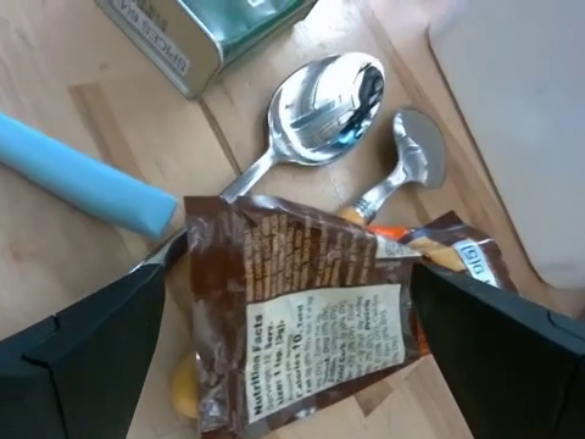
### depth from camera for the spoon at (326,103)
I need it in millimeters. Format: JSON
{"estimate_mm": 166}

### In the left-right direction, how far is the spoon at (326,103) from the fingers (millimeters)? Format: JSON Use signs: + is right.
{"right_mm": 17}

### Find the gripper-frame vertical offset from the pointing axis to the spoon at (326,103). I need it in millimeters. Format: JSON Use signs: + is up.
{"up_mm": 42}

